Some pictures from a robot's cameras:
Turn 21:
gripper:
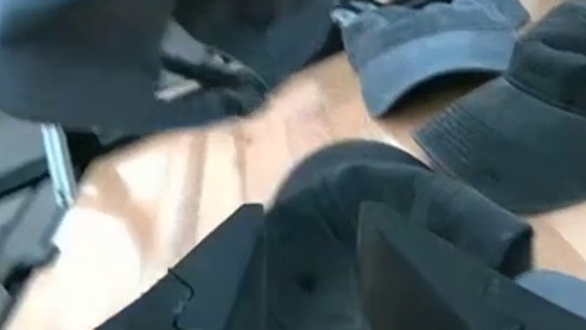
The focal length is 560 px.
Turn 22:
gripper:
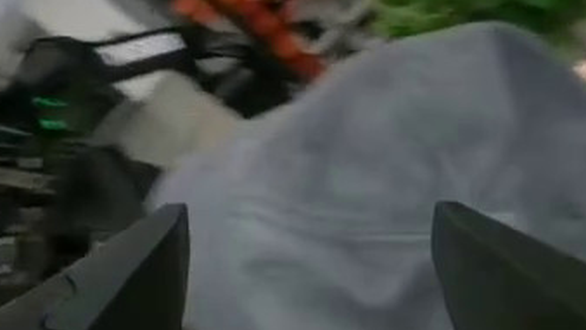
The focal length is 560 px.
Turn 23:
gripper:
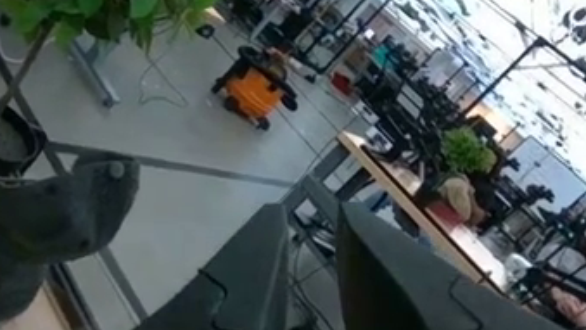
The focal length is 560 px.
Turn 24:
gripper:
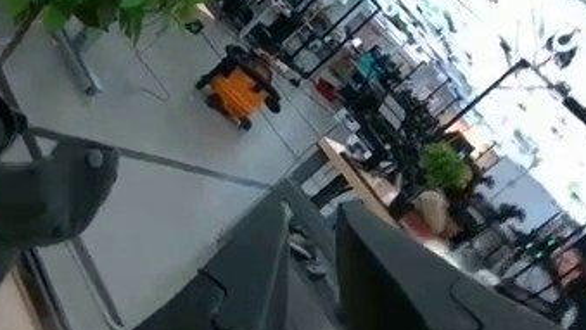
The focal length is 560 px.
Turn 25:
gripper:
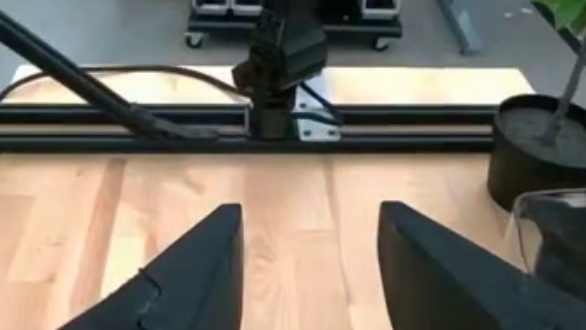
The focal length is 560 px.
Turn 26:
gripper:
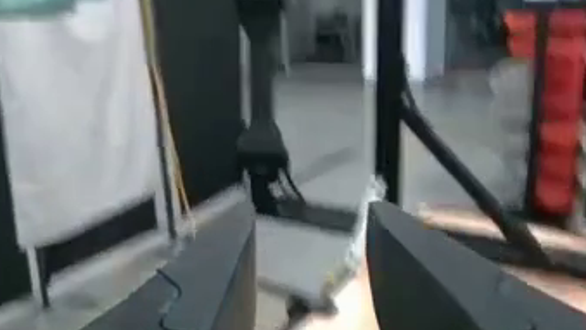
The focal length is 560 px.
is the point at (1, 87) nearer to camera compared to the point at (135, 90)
yes
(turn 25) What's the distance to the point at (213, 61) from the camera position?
232.3 cm
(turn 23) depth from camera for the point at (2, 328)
55.1 cm
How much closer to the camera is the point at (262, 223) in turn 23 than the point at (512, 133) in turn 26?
303.9 cm
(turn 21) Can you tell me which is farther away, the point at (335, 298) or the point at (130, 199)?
the point at (130, 199)
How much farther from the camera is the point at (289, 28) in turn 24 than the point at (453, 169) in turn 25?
400.6 cm
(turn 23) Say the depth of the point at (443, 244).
240.7 cm
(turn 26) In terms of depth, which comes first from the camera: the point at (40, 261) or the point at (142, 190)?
the point at (40, 261)
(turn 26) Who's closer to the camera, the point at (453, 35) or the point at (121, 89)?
the point at (121, 89)
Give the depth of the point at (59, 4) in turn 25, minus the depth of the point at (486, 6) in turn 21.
202.9 cm
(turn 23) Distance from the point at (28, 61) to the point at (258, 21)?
436.9 cm
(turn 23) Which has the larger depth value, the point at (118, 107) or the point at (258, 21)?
the point at (258, 21)
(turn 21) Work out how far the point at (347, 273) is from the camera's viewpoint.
32.1 cm
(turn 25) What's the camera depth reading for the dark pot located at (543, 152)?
59.2 cm
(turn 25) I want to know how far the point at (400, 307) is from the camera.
9.3 cm
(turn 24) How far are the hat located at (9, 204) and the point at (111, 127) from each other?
271.9 cm
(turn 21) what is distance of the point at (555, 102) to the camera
36.0 cm
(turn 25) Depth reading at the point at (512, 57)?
253.0 cm
